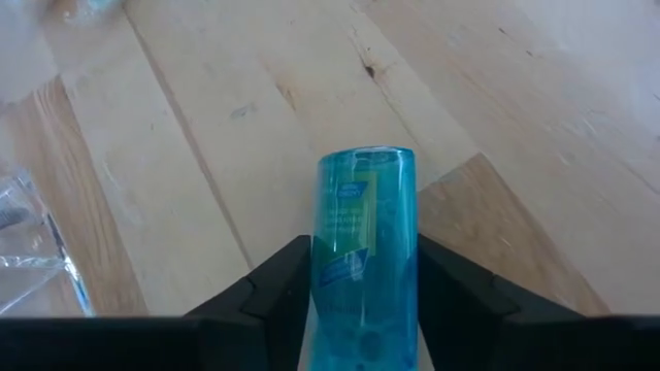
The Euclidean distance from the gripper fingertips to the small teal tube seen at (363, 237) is 26 millimetres.
